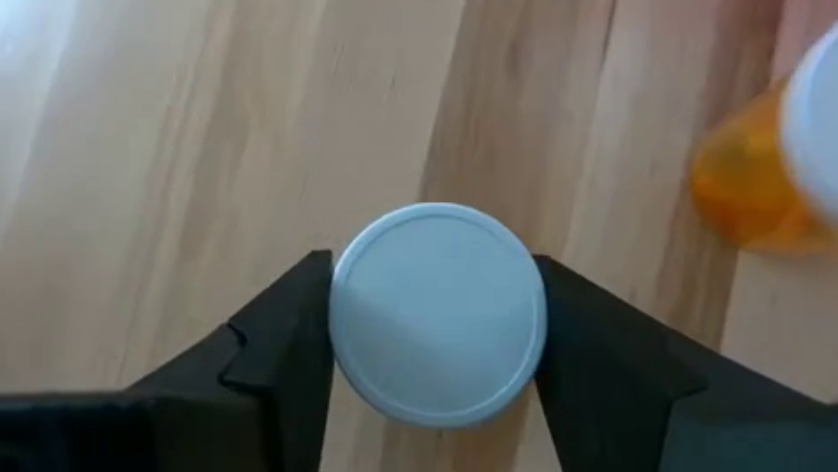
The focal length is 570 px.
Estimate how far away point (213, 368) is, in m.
0.063
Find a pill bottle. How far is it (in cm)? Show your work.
Position in the image: (435, 316)
Opposite edges: (437, 203), (437, 427)
Span in the image = 427 - 203 = 224 px
Physical span ~ 3.5 cm
Distance = focal length * physical span / span in the image = 570 * 3.5 / 224 = 8.9 cm
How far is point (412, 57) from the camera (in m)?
0.181
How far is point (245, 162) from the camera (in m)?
0.186
